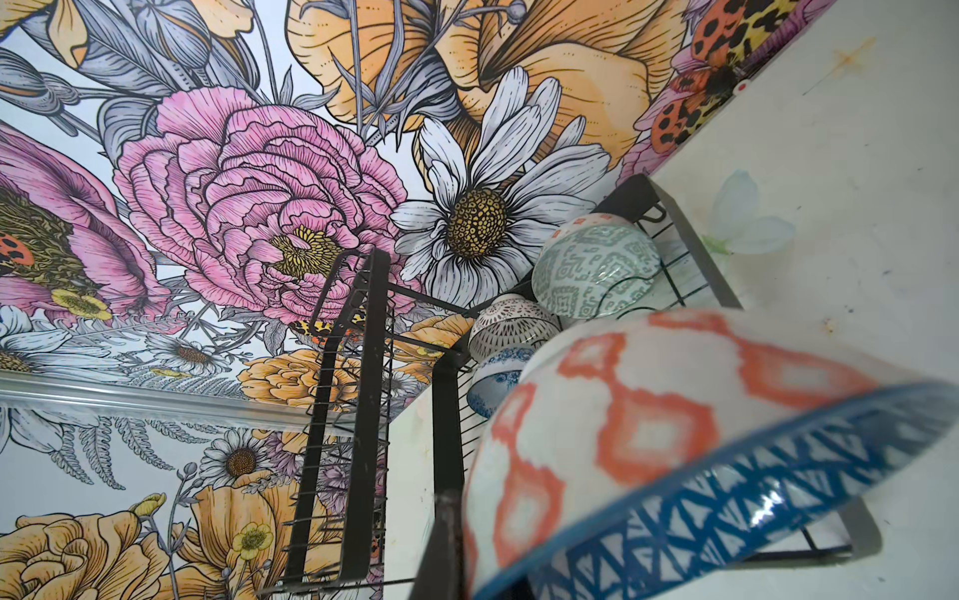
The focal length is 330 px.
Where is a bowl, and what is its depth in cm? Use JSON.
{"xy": [594, 271], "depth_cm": 37.6}
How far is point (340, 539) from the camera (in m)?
0.071
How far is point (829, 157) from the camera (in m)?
0.251
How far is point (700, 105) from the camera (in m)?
0.346
